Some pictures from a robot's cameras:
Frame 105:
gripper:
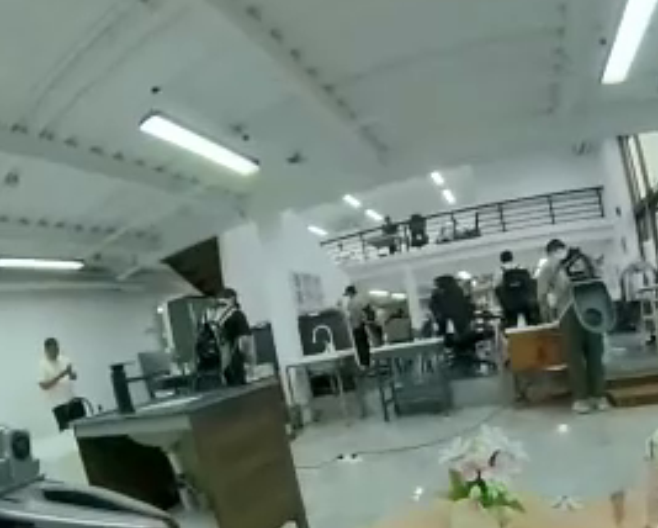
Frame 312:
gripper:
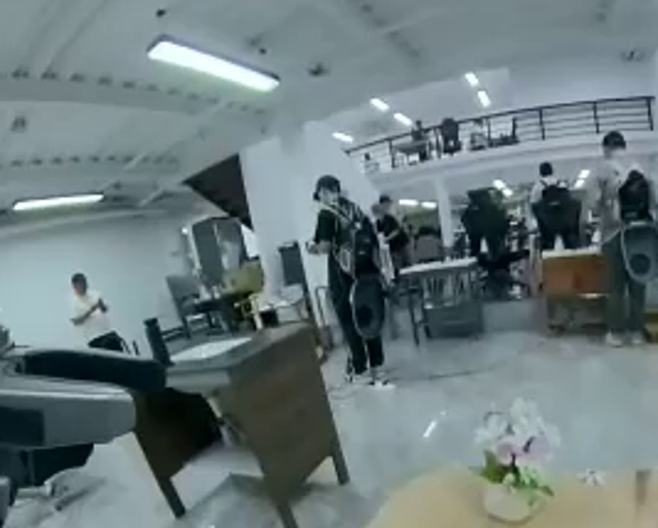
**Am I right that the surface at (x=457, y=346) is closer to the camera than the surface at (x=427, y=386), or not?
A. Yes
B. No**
B. No

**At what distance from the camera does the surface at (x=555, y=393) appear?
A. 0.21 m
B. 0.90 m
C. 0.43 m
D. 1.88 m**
D. 1.88 m

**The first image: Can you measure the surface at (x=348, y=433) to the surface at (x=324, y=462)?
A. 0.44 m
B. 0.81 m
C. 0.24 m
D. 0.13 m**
B. 0.81 m

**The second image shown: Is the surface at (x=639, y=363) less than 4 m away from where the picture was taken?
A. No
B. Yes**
B. Yes

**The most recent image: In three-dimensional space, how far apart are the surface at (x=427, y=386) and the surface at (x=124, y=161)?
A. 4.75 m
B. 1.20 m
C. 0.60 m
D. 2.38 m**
A. 4.75 m

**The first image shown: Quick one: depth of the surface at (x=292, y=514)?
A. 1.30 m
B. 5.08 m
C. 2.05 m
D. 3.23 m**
A. 1.30 m

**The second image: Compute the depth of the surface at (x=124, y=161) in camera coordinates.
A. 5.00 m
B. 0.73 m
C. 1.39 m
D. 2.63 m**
A. 5.00 m

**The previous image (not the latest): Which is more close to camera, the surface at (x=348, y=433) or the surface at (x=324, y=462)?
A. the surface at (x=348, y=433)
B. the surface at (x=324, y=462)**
B. the surface at (x=324, y=462)

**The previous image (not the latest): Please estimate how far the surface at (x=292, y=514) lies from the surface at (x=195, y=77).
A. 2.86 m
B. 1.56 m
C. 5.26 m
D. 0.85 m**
A. 2.86 m

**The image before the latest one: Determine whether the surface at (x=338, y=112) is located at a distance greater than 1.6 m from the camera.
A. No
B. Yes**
B. Yes

